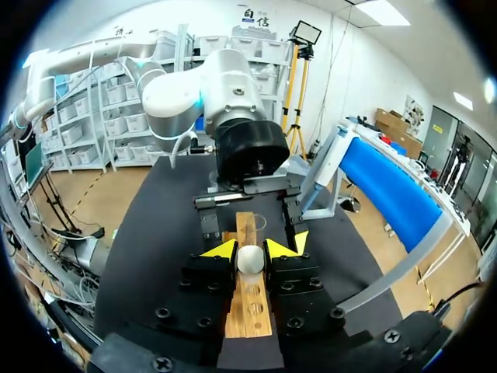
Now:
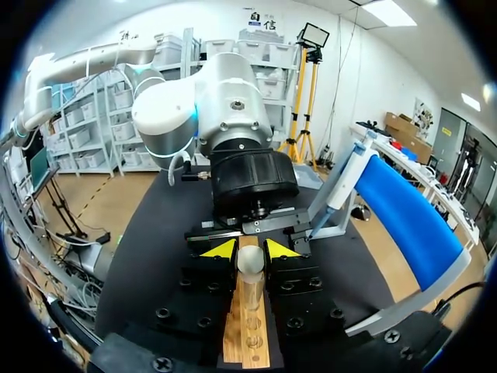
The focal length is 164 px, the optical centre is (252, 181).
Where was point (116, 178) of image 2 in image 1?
[109, 173]
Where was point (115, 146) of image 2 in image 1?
[107, 141]
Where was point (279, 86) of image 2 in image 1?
[271, 81]
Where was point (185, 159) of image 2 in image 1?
[192, 137]
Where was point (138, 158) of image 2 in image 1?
[131, 152]
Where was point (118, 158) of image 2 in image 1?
[111, 153]
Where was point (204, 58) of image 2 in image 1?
[197, 54]
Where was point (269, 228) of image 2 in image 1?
[266, 189]
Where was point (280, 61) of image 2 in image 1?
[272, 57]
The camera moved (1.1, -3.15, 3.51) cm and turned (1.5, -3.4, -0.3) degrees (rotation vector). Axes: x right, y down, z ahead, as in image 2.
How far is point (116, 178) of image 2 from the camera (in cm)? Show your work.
In image 1: (109, 173)
Lens distortion: too large to triangulate
Depth by eye ≈ 184.6 cm
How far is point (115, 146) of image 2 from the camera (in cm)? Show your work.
In image 1: (107, 141)
Lens distortion: too large to triangulate
Depth by eye ≈ 164.9 cm
